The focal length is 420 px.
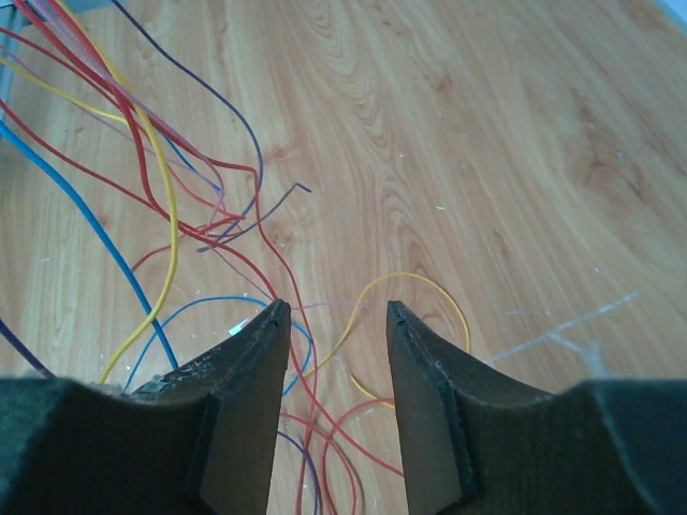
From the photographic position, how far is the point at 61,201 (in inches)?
15.64

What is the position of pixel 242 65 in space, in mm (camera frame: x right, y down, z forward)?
(-108, -208, 457)

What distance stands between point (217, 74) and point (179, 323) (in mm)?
282

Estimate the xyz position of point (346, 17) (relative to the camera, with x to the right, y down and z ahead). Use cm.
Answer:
(0.7, -27.2, 47.6)

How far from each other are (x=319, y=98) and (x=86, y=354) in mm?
312

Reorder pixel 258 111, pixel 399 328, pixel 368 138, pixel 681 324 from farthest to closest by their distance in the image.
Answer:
pixel 258 111, pixel 368 138, pixel 681 324, pixel 399 328

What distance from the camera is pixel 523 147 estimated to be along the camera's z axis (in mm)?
369

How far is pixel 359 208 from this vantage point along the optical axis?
35.8cm

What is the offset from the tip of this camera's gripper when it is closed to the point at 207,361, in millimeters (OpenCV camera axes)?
(-22, 3, -60)

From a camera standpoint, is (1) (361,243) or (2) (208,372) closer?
(2) (208,372)

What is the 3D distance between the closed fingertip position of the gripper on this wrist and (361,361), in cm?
16.3

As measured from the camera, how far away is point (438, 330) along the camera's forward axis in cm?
30.4

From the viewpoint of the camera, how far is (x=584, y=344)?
28.9 cm

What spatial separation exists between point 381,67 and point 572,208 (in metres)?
0.235

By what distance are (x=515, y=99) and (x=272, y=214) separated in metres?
0.255

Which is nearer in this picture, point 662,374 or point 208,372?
point 208,372

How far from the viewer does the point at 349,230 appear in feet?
1.146

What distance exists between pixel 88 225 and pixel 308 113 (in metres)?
0.233

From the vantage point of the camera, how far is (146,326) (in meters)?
0.326

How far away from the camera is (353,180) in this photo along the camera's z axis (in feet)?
1.220

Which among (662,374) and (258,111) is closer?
(662,374)

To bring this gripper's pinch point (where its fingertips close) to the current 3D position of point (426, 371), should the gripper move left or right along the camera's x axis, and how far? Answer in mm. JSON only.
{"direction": "right", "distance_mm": 25}

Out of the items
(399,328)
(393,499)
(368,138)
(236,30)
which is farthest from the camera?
(236,30)

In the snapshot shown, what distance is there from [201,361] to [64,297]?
1.080 feet

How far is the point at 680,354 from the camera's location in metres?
0.279

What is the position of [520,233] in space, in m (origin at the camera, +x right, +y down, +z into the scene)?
(0.143, -0.017, 0.332)

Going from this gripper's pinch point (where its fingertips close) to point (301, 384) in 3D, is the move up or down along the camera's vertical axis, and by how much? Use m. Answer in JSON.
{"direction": "down", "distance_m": 0.073}
